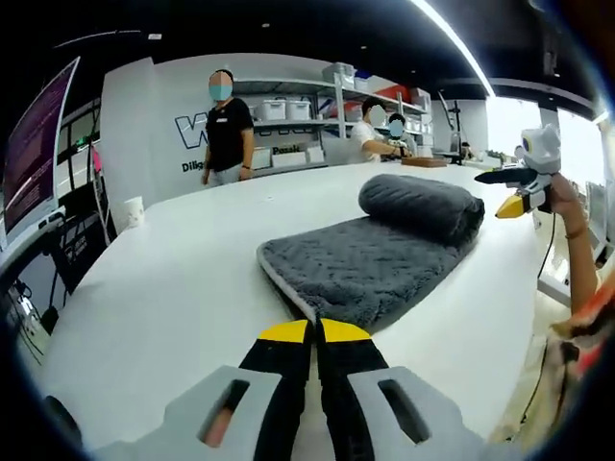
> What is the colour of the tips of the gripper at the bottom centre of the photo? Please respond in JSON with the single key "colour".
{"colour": "yellow"}
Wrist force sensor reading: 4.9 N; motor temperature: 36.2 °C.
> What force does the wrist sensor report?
The wrist sensor reports a force of 4.9 N.
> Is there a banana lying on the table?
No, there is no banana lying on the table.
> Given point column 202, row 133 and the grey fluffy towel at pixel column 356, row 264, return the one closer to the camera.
The grey fluffy towel at pixel column 356, row 264.
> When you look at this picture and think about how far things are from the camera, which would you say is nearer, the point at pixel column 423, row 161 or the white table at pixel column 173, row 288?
The white table.
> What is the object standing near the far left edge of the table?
It is a white cup.
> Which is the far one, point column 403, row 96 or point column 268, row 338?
Point column 403, row 96.
